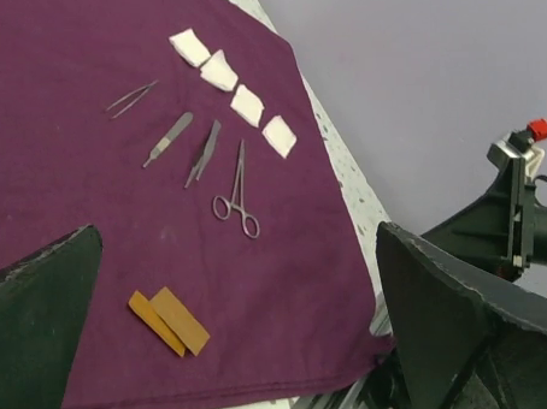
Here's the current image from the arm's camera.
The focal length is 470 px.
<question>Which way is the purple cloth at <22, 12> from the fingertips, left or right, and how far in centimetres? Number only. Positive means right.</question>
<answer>-21.4</answer>
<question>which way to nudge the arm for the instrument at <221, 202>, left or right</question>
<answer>left</answer>
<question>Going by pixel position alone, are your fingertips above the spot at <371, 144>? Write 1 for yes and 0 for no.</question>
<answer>0</answer>
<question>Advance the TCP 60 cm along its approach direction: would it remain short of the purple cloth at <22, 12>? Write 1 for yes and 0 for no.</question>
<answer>0</answer>
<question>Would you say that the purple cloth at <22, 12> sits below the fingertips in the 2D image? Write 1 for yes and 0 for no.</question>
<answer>0</answer>
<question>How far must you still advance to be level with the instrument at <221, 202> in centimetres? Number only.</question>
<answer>21.4</answer>
